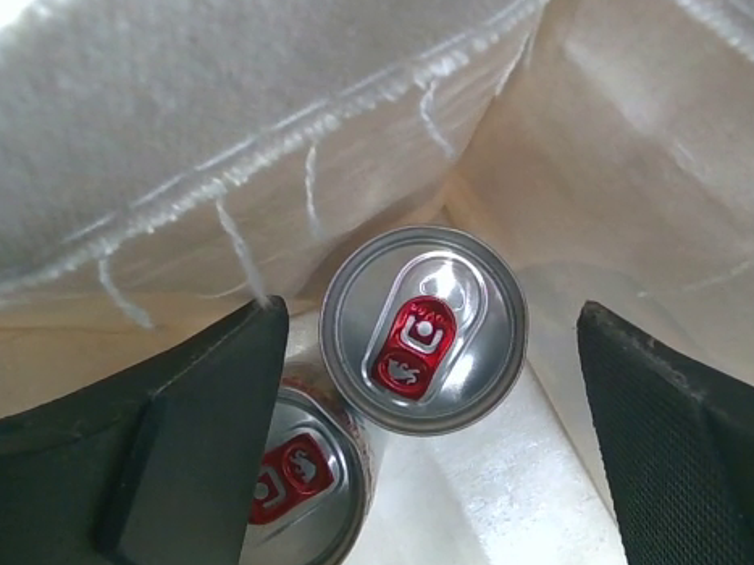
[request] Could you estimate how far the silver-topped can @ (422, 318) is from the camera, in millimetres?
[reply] 155mm
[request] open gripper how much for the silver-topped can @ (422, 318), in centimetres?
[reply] 5.0cm
